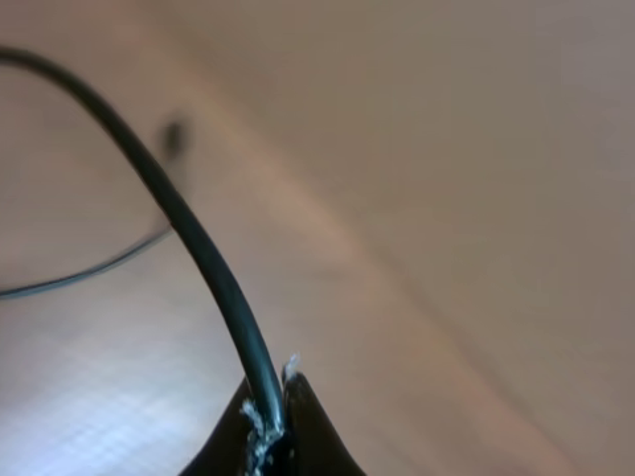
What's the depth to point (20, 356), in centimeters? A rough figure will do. about 25 centimeters
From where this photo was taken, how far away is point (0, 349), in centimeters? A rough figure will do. about 25 centimeters
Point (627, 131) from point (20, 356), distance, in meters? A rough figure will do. about 0.43 meters
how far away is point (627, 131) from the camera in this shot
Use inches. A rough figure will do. about 12 inches
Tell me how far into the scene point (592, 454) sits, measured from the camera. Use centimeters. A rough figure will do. about 55 centimeters
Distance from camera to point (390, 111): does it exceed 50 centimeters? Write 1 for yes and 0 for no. 0
